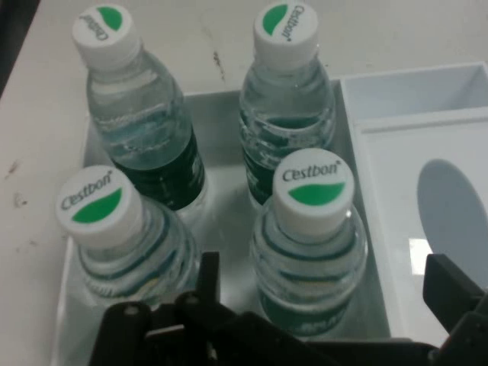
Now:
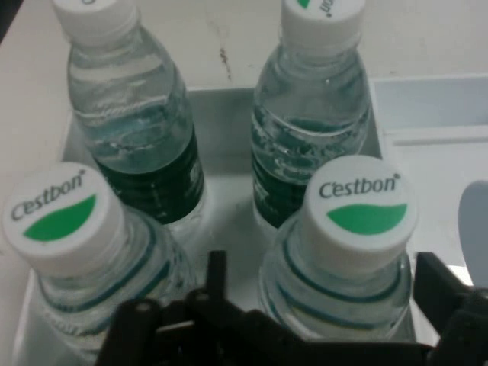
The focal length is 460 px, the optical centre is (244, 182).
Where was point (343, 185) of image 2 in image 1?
[299, 171]
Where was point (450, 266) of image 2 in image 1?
[409, 231]
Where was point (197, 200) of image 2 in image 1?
[199, 189]
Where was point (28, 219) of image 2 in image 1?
[74, 208]
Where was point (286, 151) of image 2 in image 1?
[268, 145]
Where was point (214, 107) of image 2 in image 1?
[210, 108]
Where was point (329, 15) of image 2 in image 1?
[289, 40]
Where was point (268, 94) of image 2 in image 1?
[249, 99]
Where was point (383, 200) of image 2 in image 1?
[328, 180]
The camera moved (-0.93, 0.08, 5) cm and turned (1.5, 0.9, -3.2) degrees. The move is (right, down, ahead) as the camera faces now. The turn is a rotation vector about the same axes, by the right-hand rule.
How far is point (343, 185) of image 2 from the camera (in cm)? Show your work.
In image 1: (299, 171)
Lens distortion: small
Without the rotation = (299, 171) rotated by (-1.5, -0.9, 3.2) degrees = (292, 186)
Parallax in x = 292 − 343 = -51 px
Pixels from centre = 292 − 244 = 48 px
Depth = (focal length × move right − pixels from centre × move ahead) ÷ parallax = (460 × (-0.93) − 48 × 5) ÷ (-51) = (-427.8 − 240) ÷ (-51) = -667.8 ÷ (-51) = 13.1 cm
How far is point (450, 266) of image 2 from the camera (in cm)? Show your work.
In image 1: (409, 231)
Lens distortion: small
Without the rotation = (409, 231) rotated by (-1.5, -0.9, 3.2) degrees = (398, 252)
Parallax in x = 398 − 450 = -52 px
Pixels from centre = 398 − 244 = 154 px
Depth = (focal length × move right − pixels from centre × move ahead) ÷ parallax = (460 × (-0.93) − 154 × 5) ÷ (-52) = (-427.8 − 770) ÷ (-52) = -1197.8 ÷ (-52) = 23.0 cm
